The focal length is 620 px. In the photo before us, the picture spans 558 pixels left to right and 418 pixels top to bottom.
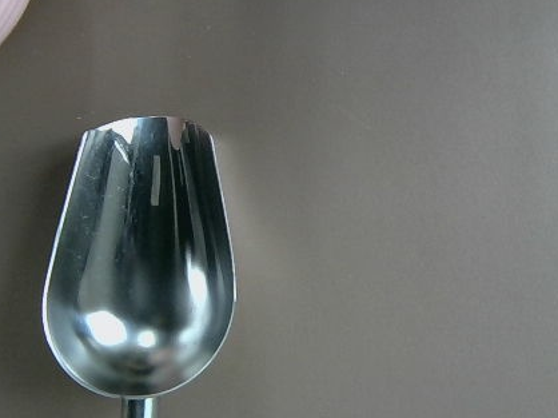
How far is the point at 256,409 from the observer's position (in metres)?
0.353

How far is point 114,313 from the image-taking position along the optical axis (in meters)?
0.333

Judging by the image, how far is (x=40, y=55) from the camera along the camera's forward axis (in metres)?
0.356

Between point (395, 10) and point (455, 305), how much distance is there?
16.9cm

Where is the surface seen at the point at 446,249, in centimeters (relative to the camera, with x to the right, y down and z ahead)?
(9.4, 2.2, 34.2)

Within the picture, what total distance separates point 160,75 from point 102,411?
194 mm

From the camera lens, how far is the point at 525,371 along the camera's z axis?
341 millimetres

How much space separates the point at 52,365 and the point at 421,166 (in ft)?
0.780

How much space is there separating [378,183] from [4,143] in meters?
0.214

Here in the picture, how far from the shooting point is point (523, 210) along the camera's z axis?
338 millimetres

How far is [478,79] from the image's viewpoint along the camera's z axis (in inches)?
13.28

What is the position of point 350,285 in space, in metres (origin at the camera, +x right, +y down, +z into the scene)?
(0.040, 0.043, 0.347)

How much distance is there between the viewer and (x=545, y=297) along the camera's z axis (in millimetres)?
338

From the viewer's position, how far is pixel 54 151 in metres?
0.357

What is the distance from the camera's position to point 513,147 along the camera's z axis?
337 mm

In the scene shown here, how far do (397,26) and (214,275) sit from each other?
17.0 centimetres

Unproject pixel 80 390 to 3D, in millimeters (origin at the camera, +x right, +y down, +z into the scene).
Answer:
(-113, 103, 360)

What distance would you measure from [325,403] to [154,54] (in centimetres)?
22.0
